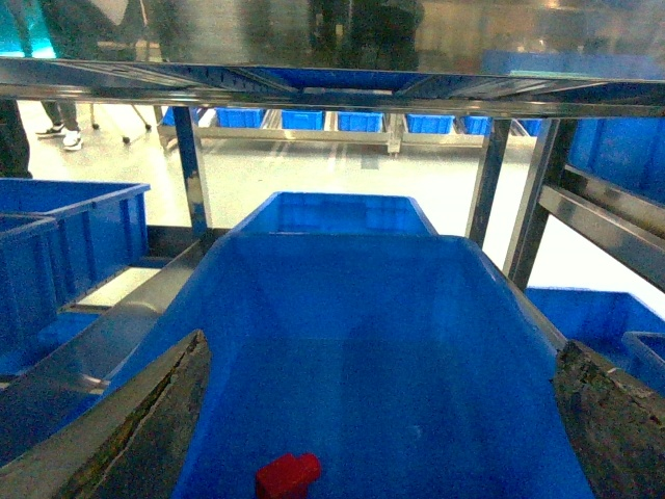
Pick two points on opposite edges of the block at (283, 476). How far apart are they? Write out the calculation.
Actual span ≈ 6.0 cm
Endpoints: (256, 476), (319, 476)
Apparent span = 319 − 256 = 63 px
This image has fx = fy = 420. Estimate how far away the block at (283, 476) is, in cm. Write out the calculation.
Distance = focal length × actual span / apparent span = 420 × 6.0 / 63 = 40.0 cm
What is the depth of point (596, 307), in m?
1.171
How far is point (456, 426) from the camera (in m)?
0.470
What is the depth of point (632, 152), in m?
0.727
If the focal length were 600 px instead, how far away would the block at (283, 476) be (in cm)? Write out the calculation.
Distance = focal length × actual span / apparent span = 600 × 6.0 / 63 = 57.1 cm
